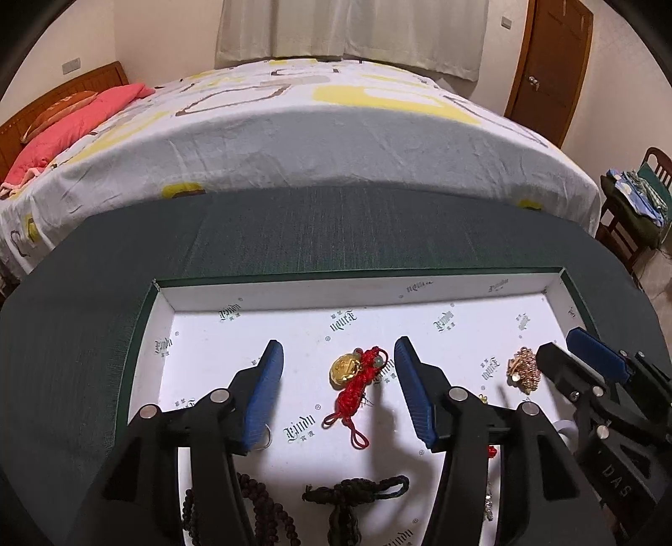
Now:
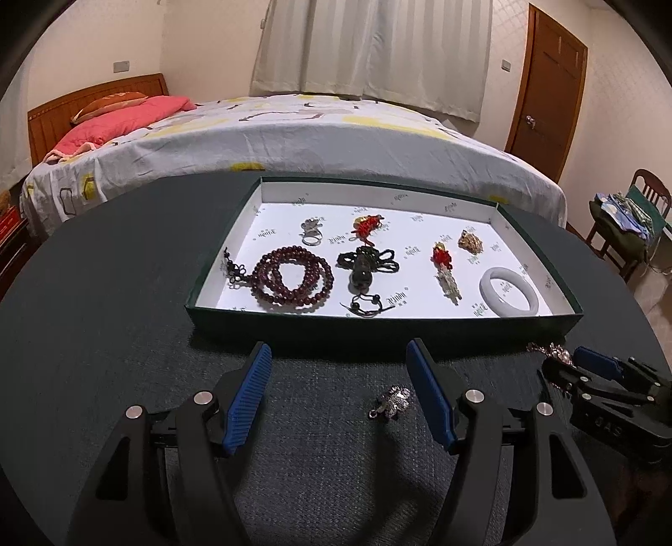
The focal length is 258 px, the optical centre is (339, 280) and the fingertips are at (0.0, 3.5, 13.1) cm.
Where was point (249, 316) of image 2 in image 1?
out of view
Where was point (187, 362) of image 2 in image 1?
out of view
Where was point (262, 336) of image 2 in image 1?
out of view
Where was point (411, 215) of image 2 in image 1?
[435, 314]
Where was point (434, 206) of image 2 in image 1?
[473, 288]
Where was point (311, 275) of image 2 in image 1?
[264, 535]
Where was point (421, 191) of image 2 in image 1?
[450, 274]
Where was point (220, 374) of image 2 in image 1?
out of view
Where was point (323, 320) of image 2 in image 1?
out of view
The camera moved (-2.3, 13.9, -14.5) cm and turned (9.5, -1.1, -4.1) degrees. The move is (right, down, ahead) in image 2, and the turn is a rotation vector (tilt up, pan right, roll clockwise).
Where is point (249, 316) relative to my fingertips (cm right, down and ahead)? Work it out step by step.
Same point in image 1: out of view, so can't triangulate
Estimated depth ≈ 13.6 cm
Right of the camera ≈ -5.0 cm
Down from the camera ≈ 2.0 cm
Offset = (right, down, depth) - fingertips = (-5.0, 2.0, 13.6) - (0.0, 3.5, 13.1) = (-5.0, -1.5, 0.5) cm
Between the fingers? maybe
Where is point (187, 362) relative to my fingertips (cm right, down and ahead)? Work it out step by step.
Same point in image 1: out of view, so can't triangulate
Estimated depth ≈ 14.4 cm
Right of the camera ≈ -10.2 cm
Down from the camera ≈ 5.5 cm
Offset = (right, down, depth) - fingertips = (-10.2, 5.5, 14.4) - (0.0, 3.5, 13.1) = (-10.2, 2.0, 1.3) cm
Between the fingers? no
